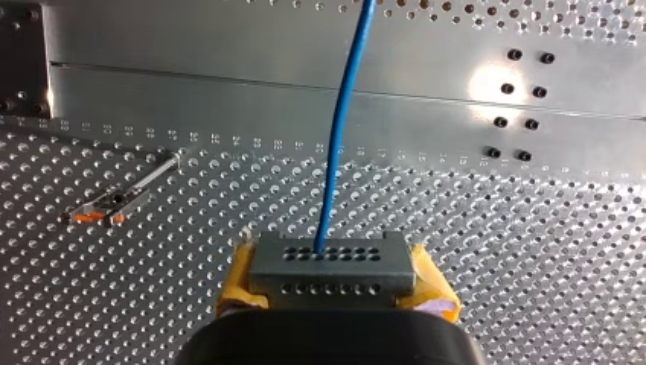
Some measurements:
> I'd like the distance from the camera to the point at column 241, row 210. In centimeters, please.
~45.7 cm
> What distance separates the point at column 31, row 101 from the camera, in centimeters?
~41.9 cm
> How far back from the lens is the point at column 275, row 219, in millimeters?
~460 mm
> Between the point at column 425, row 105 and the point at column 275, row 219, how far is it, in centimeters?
~18.3 cm
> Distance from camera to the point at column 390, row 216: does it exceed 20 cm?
Yes
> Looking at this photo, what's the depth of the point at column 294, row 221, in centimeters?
~46.1 cm
